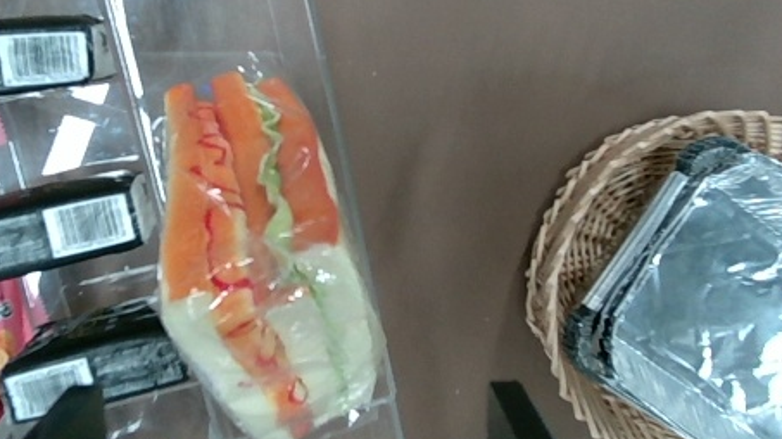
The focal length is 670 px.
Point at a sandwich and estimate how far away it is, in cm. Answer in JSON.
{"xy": [264, 306], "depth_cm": 16.5}
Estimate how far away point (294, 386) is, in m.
0.214
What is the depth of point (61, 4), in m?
0.385
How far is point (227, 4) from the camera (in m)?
0.398
